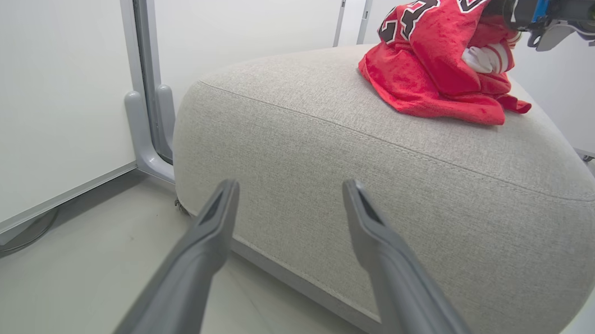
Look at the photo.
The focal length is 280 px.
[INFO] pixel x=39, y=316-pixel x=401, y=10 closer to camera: pixel x=401, y=10
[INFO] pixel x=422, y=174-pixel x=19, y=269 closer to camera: pixel x=422, y=174
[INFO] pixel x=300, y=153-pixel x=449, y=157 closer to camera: pixel x=449, y=157
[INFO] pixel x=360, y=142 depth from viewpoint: 0.285 m
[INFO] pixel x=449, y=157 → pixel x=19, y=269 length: 0.690 m
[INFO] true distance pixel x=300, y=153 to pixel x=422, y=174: 0.129 m
